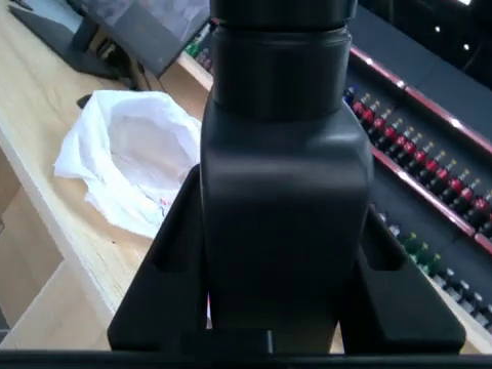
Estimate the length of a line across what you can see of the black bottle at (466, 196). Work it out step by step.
Physical size ≈ 22.0 cm
Edges: (455, 211), (480, 180)
Apparent size = √((480 − 455)² + (211 − 180)²) = 40 px
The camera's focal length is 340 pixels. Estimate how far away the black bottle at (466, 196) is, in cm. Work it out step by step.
Distance from the camera = focal length × physical size ÷ apparent size = 340 × 22.0 ÷ 40 = 187.0 cm
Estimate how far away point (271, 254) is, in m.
0.076
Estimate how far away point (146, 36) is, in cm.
80.0
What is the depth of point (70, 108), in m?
0.606
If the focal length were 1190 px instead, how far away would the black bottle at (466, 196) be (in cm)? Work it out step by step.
Distance from the camera = focal length × physical size ÷ apparent size = 1190 × 22.0 ÷ 40 = 654.5 cm
